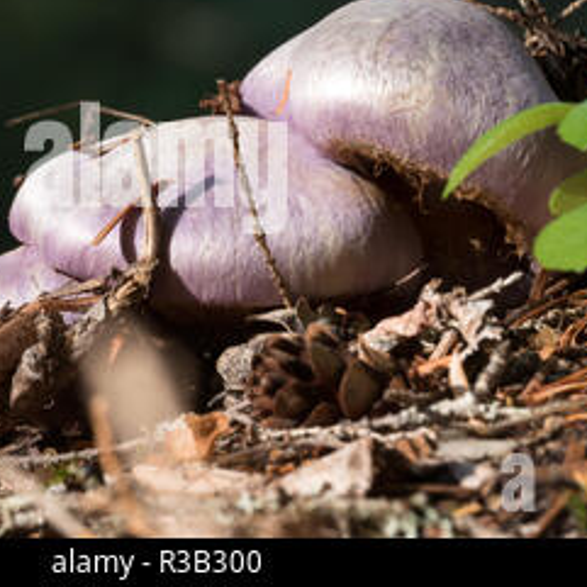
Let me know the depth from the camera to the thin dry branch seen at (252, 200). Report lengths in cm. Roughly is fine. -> Looks like 41 cm.
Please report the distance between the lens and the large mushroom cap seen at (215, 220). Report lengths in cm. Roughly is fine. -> That's 43 cm.
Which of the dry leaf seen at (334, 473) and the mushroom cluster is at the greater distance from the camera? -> The mushroom cluster is the farther one.
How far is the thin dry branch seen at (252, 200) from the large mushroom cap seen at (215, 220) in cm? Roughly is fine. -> About 2 cm, straight-line.
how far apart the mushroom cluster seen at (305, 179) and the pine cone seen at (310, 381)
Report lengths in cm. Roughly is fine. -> It's about 7 cm.
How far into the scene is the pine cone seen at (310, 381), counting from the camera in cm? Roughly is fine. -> The depth is 39 cm.
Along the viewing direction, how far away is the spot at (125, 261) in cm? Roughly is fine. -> I'd estimate 43 cm.
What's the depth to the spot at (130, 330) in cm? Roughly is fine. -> About 42 cm.
